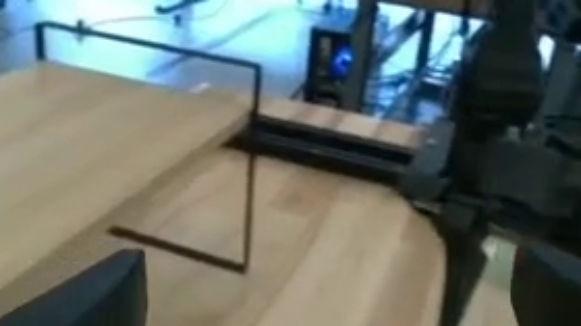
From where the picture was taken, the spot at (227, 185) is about 70.9 cm away.
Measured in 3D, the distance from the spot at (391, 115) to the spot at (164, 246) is 239.4 cm.
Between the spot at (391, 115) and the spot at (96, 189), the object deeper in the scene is the spot at (391, 115).
